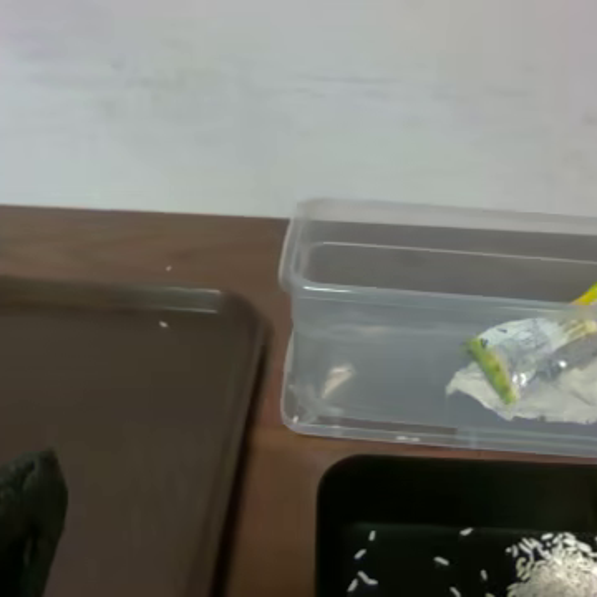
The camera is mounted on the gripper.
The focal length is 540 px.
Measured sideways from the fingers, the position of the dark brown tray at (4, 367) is nine inches to the left.
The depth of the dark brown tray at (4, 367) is fifteen inches.
